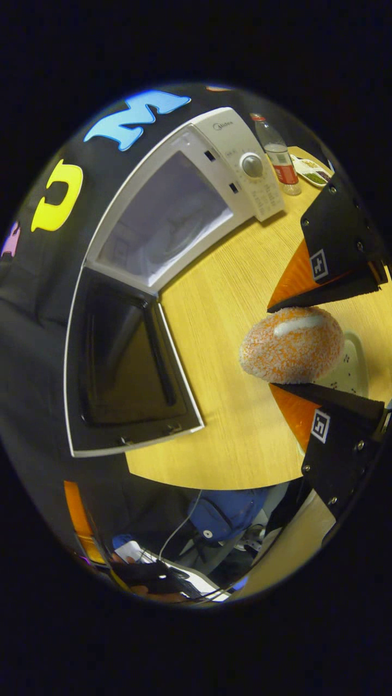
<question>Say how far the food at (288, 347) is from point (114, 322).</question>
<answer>Going straight from the food at (288, 347) to point (114, 322) covers 0.299 metres.</answer>
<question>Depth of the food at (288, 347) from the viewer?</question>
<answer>From the lens, the food at (288, 347) is about 0.102 metres away.</answer>
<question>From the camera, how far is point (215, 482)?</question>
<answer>In this image, the depth of point (215, 482) is roughly 0.277 metres.</answer>
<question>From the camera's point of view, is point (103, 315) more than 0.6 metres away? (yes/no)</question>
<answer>No</answer>
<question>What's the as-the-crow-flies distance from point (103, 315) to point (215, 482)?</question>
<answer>The Euclidean distance from point (103, 315) to point (215, 482) measures 0.401 metres.</answer>
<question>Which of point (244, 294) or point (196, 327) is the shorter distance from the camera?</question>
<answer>Weighing point (244, 294) against point (196, 327) for camera distance, the nearer is point (244, 294).</answer>
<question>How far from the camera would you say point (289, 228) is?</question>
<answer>From the viewpoint of this photo, point (289, 228) is 0.257 metres away.</answer>
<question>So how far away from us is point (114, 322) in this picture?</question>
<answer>The camera sees point (114, 322) at a depth of 0.276 metres.</answer>
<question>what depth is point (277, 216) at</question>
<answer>The camera is separated from point (277, 216) by 0.274 metres.</answer>
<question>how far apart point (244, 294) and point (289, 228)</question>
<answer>A straight line from point (244, 294) to point (289, 228) would be 0.199 metres long.</answer>
